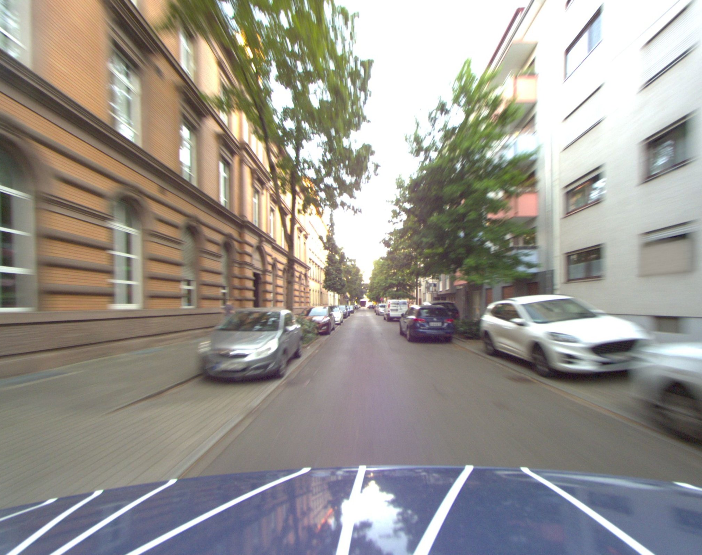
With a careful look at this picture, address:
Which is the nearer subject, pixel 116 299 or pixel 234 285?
pixel 116 299

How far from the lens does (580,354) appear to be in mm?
5398

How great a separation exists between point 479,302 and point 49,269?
23.1 m

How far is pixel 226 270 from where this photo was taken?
1631 cm

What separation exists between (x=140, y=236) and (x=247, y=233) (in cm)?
771

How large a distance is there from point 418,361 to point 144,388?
20.6ft

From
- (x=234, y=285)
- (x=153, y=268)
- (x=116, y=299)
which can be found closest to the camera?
(x=116, y=299)

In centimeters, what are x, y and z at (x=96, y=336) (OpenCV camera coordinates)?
(-621, 148, 793)

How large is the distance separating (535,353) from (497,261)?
25.2 ft

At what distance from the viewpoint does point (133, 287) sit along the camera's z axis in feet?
32.4

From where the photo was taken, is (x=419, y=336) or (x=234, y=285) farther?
(x=234, y=285)

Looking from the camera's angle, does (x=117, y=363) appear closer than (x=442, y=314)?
Yes

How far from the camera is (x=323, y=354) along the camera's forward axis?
10.6 m

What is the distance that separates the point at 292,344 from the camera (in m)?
7.91

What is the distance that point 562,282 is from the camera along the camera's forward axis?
42.6ft

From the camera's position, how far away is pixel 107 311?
8.48 metres

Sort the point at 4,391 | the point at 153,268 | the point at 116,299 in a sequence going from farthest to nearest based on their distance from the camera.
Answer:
1. the point at 153,268
2. the point at 116,299
3. the point at 4,391

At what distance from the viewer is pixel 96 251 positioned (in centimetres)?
813

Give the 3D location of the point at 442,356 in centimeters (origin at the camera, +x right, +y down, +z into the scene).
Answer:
(278, 237, 917)

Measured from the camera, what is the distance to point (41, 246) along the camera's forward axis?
6.90 meters

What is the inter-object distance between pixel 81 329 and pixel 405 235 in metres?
12.0

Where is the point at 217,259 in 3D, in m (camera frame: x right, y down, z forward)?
(-5.96, -0.72, 14.67)

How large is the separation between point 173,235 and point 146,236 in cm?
134
